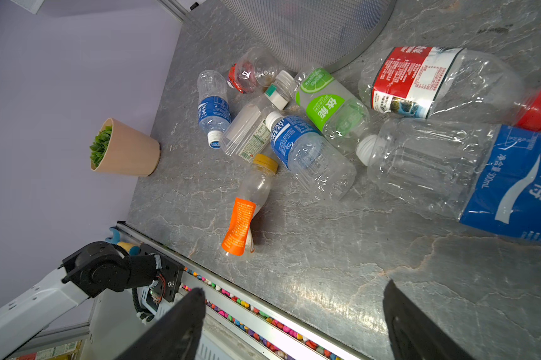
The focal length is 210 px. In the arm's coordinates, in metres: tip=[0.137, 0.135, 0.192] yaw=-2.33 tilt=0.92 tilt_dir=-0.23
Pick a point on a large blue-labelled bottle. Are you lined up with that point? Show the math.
Large blue-labelled bottle: at (509, 180)
Where the gripper would land, going straight down: (379, 267)
Offset right in the picture ≈ 0.116 m
Offset up in the picture ≈ 0.068 m
Picture right, in the arm's axes = (cos(yaw), sin(yaw)) = (cos(-2.33), sin(-2.33)) = (-0.688, -0.725)
Picture up, in the arm's axes = (-sin(yaw), cos(yaw)) = (0.725, -0.688)
Move = offset right * picture right + offset up * picture up = 0.116 * (-0.688, -0.725) + 0.068 * (0.725, -0.688) = (-0.031, -0.131) m
Target = tip + move = (0.137, 0.135) + (-0.031, -0.131) = (0.106, 0.004) m
Length of the move = sqrt((-0.031)^2 + (-0.131)^2) = 0.135 m
Lined up (within 0.02 m)? 0.135 >= 0.02, so no
